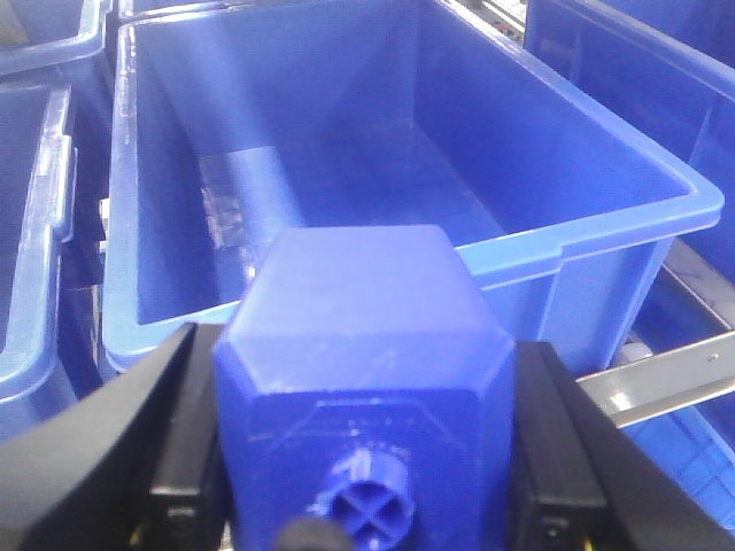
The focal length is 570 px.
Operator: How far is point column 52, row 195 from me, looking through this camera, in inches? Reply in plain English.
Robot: The distance between the lens and point column 52, row 195 is 15.0 in.
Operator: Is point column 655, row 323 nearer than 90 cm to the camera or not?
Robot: Yep.
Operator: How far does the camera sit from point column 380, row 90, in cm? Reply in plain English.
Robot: The estimated depth of point column 380, row 90 from the camera is 72.6 cm.
